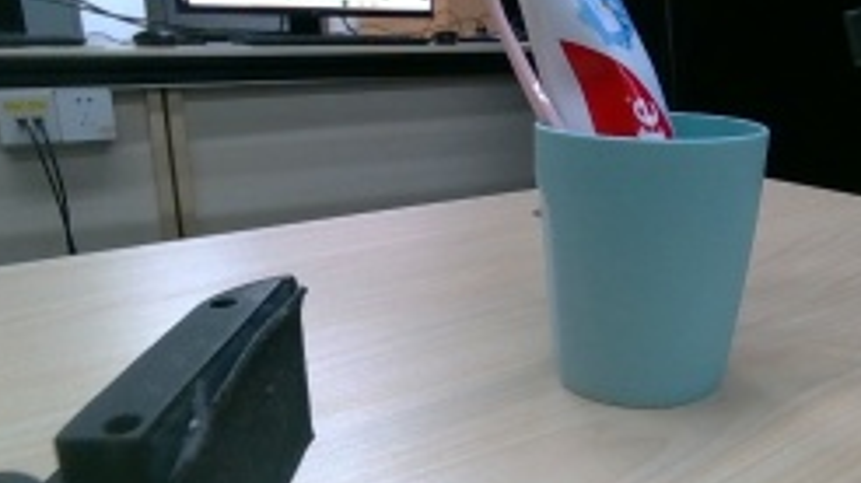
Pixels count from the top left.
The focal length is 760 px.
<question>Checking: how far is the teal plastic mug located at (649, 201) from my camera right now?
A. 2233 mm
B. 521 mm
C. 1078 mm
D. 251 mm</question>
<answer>D.</answer>
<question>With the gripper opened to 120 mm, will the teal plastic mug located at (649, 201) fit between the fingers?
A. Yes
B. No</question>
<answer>A.</answer>
